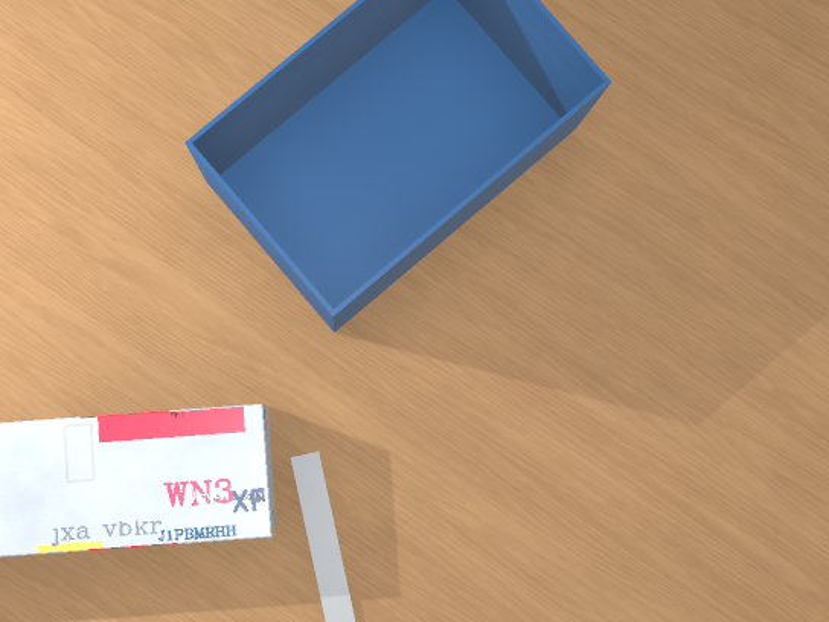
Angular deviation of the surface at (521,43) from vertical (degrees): 0 degrees
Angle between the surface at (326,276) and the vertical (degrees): 90 degrees
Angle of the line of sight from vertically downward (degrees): 7 degrees
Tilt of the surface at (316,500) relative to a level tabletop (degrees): 0 degrees
